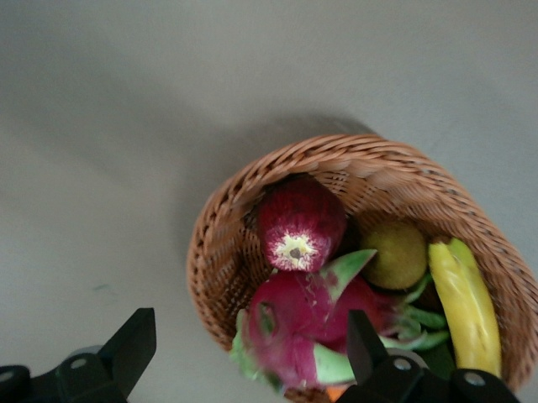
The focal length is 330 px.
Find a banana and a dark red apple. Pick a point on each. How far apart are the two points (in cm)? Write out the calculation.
Banana: pixel (460, 285), depth ~ 27.1 cm
Dark red apple: pixel (301, 216), depth ~ 22.4 cm
Difference across the image ~ 15.0 cm
Depth difference = 27.1 - 22.4 = 4.7 cm
Distance = sqrt(difference across the image**2 + depth difference**2) = sqrt(15.0**2 + 4.7**2) = 15.7 cm
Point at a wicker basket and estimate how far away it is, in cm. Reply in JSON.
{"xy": [383, 180], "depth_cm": 27.1}
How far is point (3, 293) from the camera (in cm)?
34.8
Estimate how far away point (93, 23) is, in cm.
25.8
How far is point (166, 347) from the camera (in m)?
0.375
